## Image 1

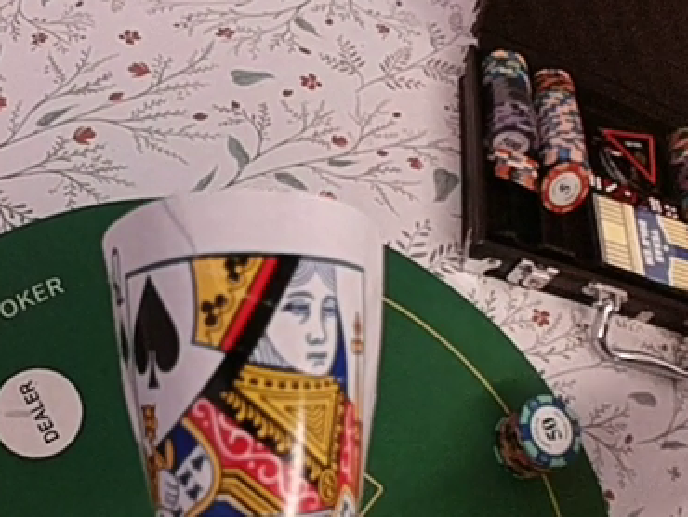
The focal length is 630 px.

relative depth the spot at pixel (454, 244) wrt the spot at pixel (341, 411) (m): 0.34
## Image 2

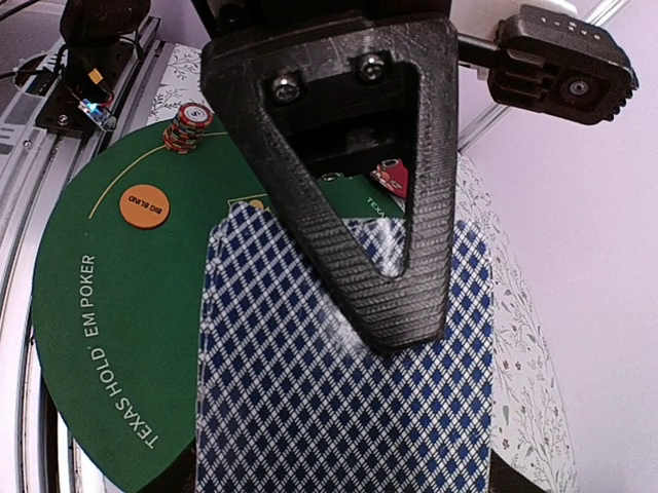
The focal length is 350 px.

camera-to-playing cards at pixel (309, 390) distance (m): 0.06
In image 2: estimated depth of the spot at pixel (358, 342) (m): 0.07
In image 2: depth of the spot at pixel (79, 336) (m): 0.21
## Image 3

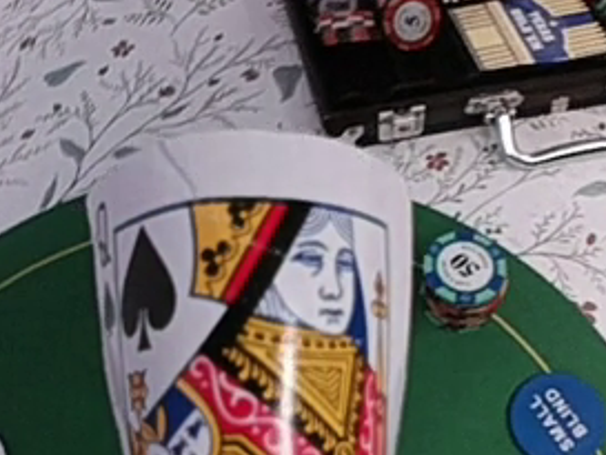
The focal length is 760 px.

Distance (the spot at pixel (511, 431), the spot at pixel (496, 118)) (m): 0.18
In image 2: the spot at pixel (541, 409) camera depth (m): 0.47
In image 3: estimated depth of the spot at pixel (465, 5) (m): 0.48
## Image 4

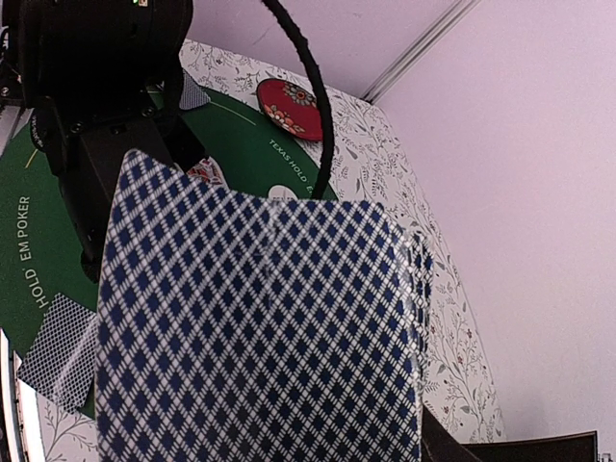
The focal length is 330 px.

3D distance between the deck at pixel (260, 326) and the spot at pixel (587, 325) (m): 0.63
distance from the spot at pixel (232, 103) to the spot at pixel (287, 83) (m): 0.15
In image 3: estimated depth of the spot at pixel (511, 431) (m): 0.34
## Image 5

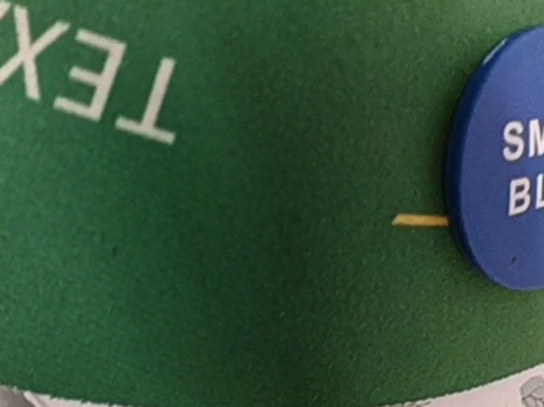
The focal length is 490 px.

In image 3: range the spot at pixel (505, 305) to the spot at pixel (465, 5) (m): 0.21
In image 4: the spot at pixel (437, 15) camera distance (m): 0.64
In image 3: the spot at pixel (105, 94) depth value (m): 0.49
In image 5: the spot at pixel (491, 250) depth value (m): 0.08
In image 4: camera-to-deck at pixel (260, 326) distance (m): 0.06
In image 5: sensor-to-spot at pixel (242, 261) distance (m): 0.07
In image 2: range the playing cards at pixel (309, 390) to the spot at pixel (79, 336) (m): 0.24
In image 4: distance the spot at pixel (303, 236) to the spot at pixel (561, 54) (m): 0.72
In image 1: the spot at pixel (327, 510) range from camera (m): 0.08
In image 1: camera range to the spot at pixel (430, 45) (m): 0.53
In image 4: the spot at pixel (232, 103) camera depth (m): 0.49
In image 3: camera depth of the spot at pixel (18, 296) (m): 0.40
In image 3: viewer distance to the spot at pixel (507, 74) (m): 0.42
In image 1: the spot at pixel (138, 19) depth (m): 0.46
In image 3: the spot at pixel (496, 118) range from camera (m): 0.42
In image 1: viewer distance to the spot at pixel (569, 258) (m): 0.39
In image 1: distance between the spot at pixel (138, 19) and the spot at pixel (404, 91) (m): 0.22
